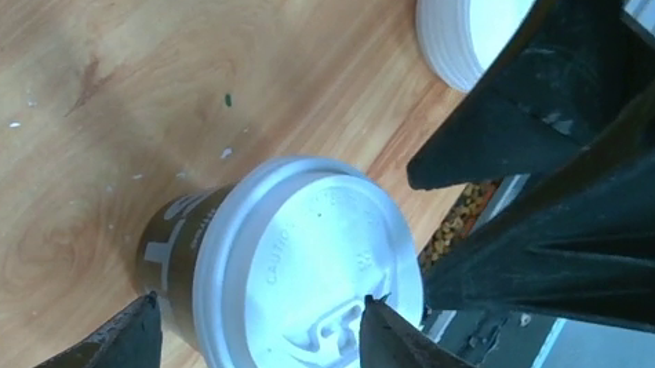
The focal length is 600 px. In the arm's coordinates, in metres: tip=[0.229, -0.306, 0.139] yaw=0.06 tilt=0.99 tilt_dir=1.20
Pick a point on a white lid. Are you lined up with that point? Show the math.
White lid: at (305, 250)
Spot straight below the gripper: (192, 292)
Offset right in the picture ≈ 0.031 m
Offset up in the picture ≈ 0.013 m
Picture right, in the arm's axes = (cos(yaw), sin(yaw)) = (cos(0.06), sin(0.06)) = (0.998, 0.060)
Picture up, in the arm's axes = (-sin(yaw), cos(yaw)) = (-0.060, 0.998)
Move = offset right · picture right + offset up · picture up = 0.031 · (0.998, 0.060) + 0.013 · (-0.060, 0.998) = (0.030, 0.015) m
New position = tip + move = (0.229, -0.306) + (0.030, 0.015) = (0.259, -0.291) m
Length of the move = √(0.030² + 0.015²) = 0.034 m
Lined up (within 0.02 m)? 0.034 ≥ 0.02, so no
